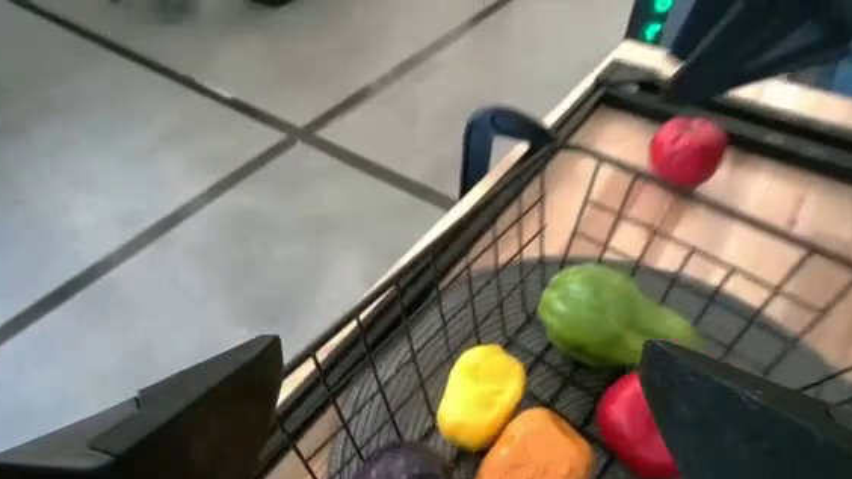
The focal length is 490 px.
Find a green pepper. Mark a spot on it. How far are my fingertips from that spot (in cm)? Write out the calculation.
Where the fingertips would meet: pixel (473, 361), depth ≈ 11.0 cm
Green pepper: pixel (600, 315), depth ≈ 31.3 cm
Ahead = object depth - fingertip depth = 31.3 - 11.0 = 20.3 cm
Right of the fingertips ≈ 10.0 cm
Down from the fingertips ≈ 0.6 cm
Straight-line distance = √(ahead² + right² + down²) = √(20.3² + 10.0² + 0.6²) = 22.6 cm
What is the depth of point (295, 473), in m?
0.311
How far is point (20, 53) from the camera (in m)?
2.520
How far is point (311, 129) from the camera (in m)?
2.044
